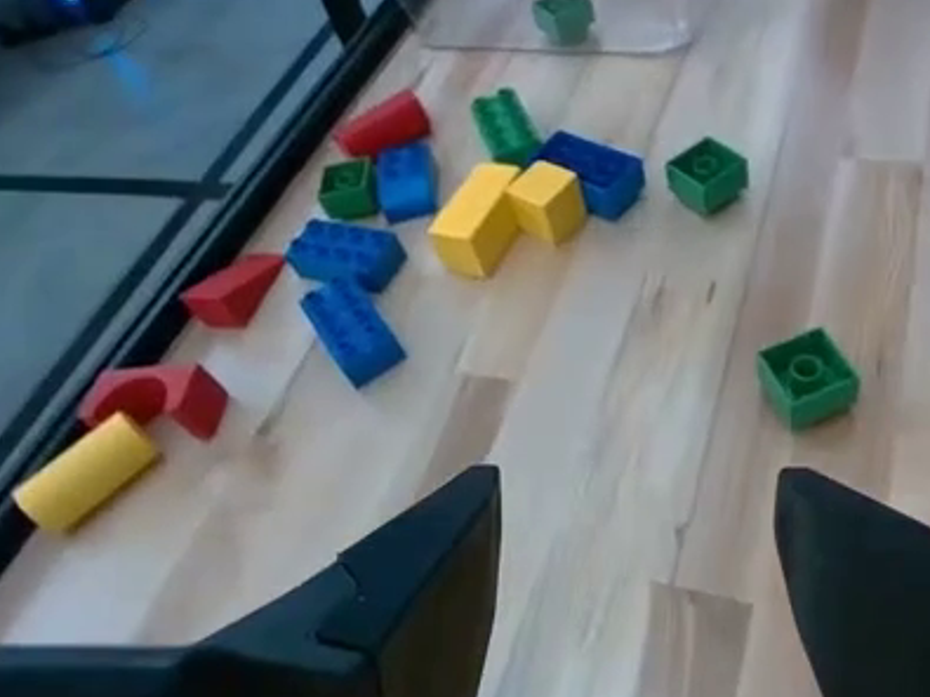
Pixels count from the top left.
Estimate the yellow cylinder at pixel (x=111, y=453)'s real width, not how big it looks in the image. 1.2 inches
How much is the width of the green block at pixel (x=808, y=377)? 1.5 inches
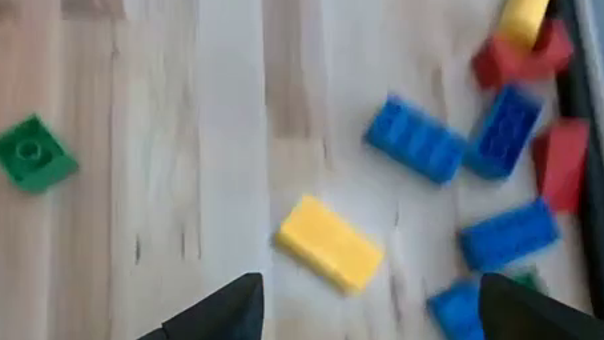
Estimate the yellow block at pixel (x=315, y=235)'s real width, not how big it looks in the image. 1.3 inches
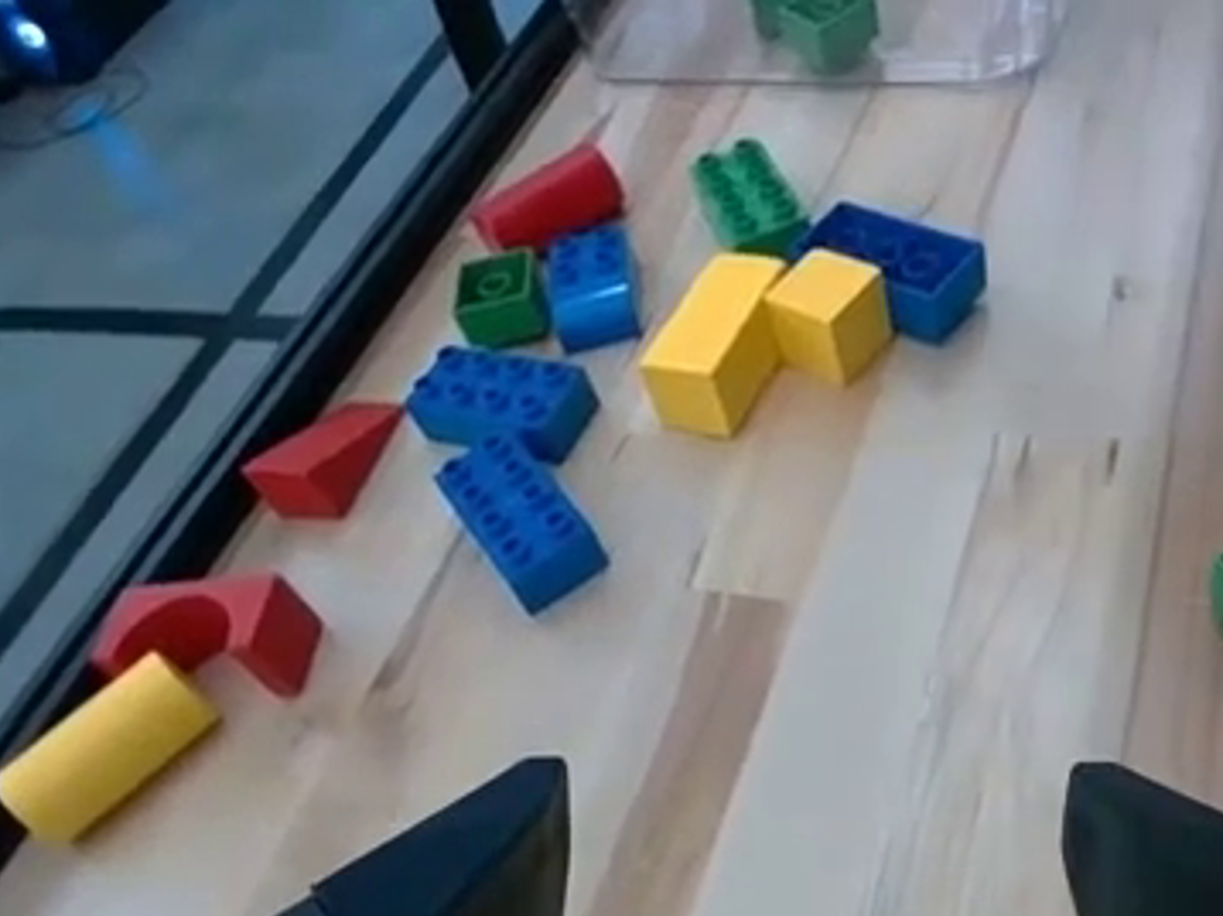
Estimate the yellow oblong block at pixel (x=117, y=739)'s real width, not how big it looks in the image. 1.2 inches
